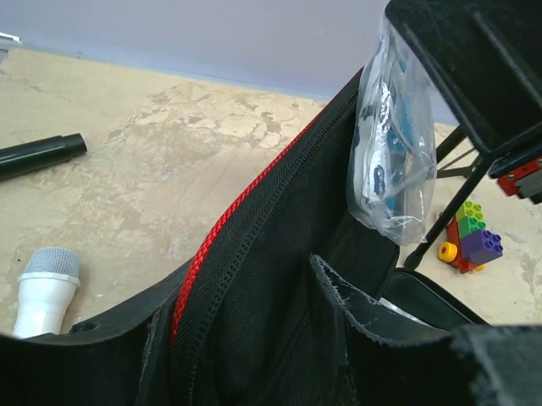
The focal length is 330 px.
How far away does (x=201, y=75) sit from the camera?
0.560 m

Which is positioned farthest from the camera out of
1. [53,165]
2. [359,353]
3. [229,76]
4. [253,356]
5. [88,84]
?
[229,76]

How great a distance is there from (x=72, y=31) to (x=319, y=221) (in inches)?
22.51

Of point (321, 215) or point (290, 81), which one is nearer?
point (321, 215)

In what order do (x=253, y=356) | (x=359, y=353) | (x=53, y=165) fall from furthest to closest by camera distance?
(x=53, y=165)
(x=253, y=356)
(x=359, y=353)

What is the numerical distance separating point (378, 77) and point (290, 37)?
1.510 ft

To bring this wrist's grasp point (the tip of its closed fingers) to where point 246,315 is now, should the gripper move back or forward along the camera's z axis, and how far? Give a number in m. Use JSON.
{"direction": "back", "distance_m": 0.034}

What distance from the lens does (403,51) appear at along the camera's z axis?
14.0 centimetres

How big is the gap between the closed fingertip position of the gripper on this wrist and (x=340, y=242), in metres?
0.046

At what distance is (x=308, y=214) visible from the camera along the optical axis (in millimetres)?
136

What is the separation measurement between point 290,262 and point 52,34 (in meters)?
0.600

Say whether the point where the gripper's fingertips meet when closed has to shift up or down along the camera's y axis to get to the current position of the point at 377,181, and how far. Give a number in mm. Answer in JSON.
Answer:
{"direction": "up", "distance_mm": 34}

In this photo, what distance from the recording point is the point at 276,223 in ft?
0.387

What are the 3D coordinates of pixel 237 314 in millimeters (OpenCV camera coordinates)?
(-13, 36, 109)

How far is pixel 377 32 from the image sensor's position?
1.775 feet

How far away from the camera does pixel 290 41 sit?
0.547 m

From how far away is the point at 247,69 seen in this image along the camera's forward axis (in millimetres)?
582

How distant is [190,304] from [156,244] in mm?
316

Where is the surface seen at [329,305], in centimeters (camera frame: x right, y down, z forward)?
(1.5, 2.8, 9.2)

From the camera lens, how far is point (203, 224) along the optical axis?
416 millimetres

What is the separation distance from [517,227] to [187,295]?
647 millimetres

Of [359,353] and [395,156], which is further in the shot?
[395,156]

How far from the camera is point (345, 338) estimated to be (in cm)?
7.3

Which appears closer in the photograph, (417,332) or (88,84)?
(417,332)

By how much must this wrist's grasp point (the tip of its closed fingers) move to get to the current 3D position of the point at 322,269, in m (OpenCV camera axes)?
(0.025, -0.001, -0.027)

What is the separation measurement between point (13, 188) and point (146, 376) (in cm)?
41.5

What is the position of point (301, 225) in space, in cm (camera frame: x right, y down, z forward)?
(1.0, 0.8, 13.3)
